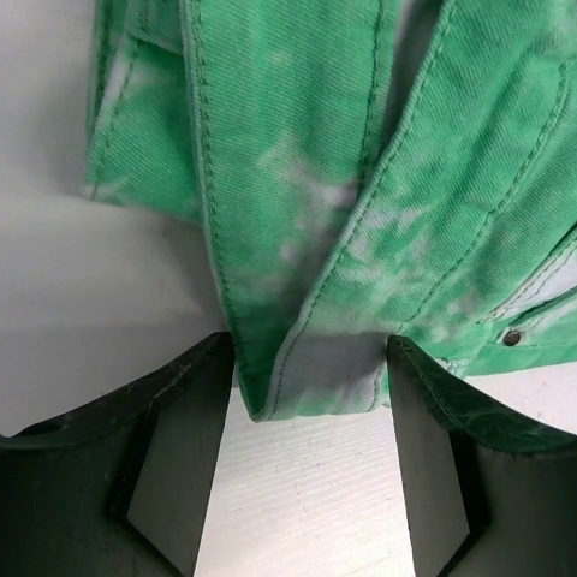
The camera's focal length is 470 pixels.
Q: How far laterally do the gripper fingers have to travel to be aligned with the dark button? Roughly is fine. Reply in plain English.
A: The lateral offset of the dark button from the gripper fingertips is 8 cm right.
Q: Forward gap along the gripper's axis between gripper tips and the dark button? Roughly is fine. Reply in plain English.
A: The forward offset of the dark button from the gripper's fingertips along the tool axis is 2 cm.
